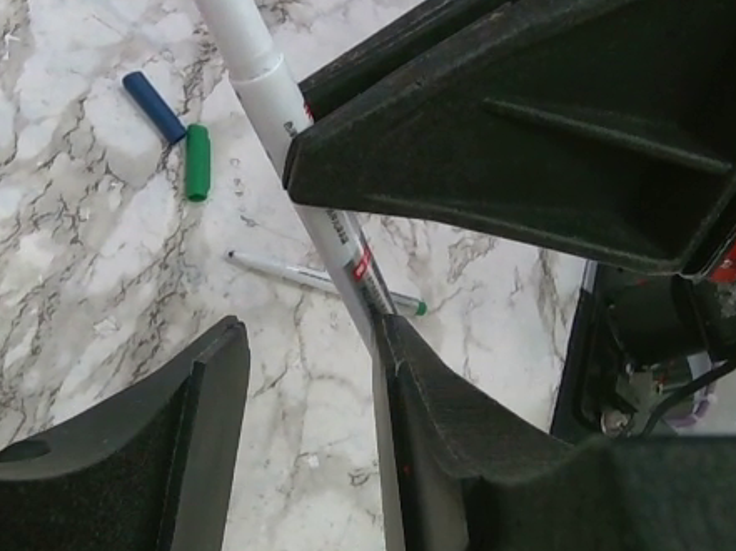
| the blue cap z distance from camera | 0.34m. |
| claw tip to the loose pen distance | 0.21m. |
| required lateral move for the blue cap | Left. |
